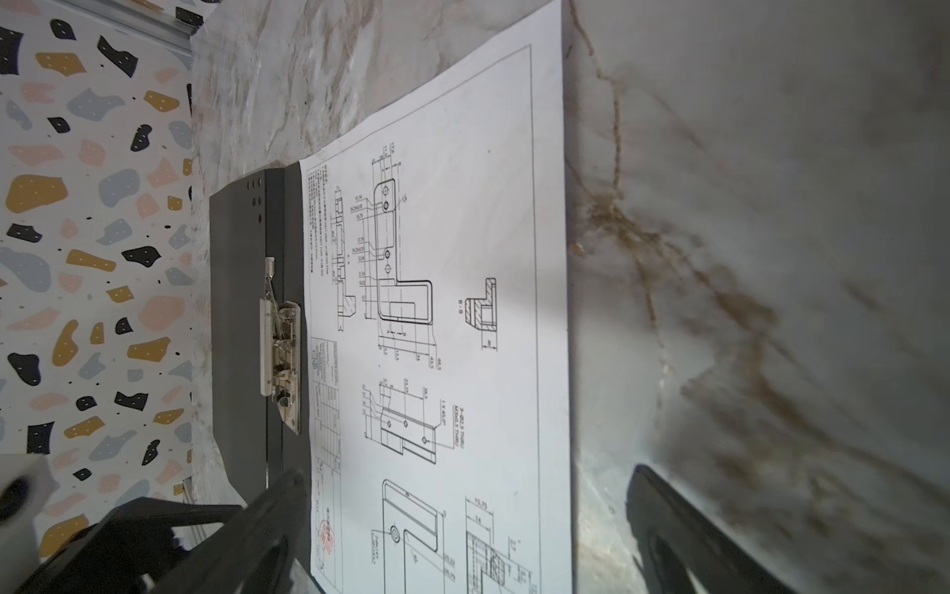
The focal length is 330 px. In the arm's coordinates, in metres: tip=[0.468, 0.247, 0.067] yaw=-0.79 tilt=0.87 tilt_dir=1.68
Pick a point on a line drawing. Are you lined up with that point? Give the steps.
Line drawing: at (480, 306)
Where the gripper would land if lowered straight down: (540, 438)
Error right in the image ≈ -0.026 m
Error up in the image ≈ 0.047 m
Image right, in the arm's axes = (cos(yaw), sin(yaw)) = (cos(-0.79), sin(-0.79)) = (0.704, -0.710)
Image up, in the arm's axes = (-sin(yaw), cos(yaw)) = (0.710, 0.704)
Move = error right * image right + error up * image up = -0.026 * (0.704, -0.710) + 0.047 * (0.710, 0.704) = (0.015, 0.052) m
New position = tip + move = (0.468, 0.247) + (0.015, 0.052) = (0.483, 0.299) m
Length of the move = sqrt(0.015^2 + 0.052^2) = 0.054 m
Lined up (within 0.02 m)? 0.054 >= 0.02, so no
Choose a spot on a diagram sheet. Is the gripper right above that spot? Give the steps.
Diagram sheet: at (437, 281)
Where the gripper would land if lowered straight down: (540, 438)
Error right in the image ≈ -0.051 m
Error up in the image ≈ 0.058 m
Image right, in the arm's axes = (cos(yaw), sin(yaw)) = (cos(-0.79), sin(-0.79)) = (0.704, -0.710)
Image up, in the arm's axes = (-sin(yaw), cos(yaw)) = (0.710, 0.704)
Move = error right * image right + error up * image up = -0.051 * (0.704, -0.710) + 0.058 * (0.710, 0.704) = (0.005, 0.077) m
New position = tip + move = (0.468, 0.247) + (0.005, 0.077) = (0.473, 0.324) m
Length of the move = sqrt(0.005^2 + 0.077^2) = 0.077 m
Lined up (within 0.02 m)? 0.077 >= 0.02, so no
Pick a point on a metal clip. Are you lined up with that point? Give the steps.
Metal clip: at (278, 316)
Where the gripper would land if lowered straight down: (540, 438)
Error right in the image ≈ -0.231 m
Error up in the image ≈ 0.039 m
Image right, in the arm's axes = (cos(yaw), sin(yaw)) = (cos(-0.79), sin(-0.79)) = (0.704, -0.710)
Image up, in the arm's axes = (-sin(yaw), cos(yaw)) = (0.710, 0.704)
Move = error right * image right + error up * image up = -0.231 * (0.704, -0.710) + 0.039 * (0.710, 0.704) = (-0.135, 0.191) m
New position = tip + move = (0.468, 0.247) + (-0.135, 0.191) = (0.333, 0.438) m
Length of the move = sqrt((-0.135)^2 + 0.191^2) = 0.234 m
Lined up (within 0.02 m)? 0.234 >= 0.02, so no
